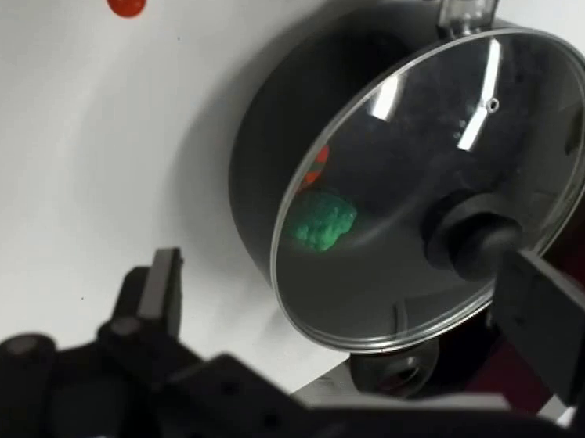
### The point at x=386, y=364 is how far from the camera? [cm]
around 48.2 cm

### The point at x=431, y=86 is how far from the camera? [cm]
around 33.1 cm

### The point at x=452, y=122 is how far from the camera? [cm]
around 35.0 cm

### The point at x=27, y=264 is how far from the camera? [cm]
around 39.1 cm

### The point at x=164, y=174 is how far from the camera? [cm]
around 40.2 cm

